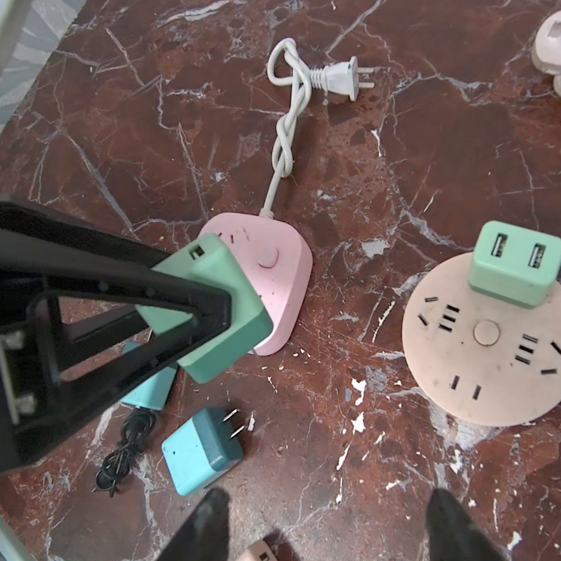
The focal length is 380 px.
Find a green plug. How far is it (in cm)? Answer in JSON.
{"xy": [204, 262], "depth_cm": 14.9}
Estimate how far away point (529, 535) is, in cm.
21.9
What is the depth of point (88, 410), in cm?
12.5
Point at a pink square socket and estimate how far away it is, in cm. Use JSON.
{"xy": [271, 252], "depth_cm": 28.8}
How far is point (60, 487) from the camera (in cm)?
32.5
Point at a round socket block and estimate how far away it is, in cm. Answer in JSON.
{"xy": [496, 383], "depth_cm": 22.0}
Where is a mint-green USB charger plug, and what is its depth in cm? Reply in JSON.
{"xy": [518, 254], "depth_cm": 19.4}
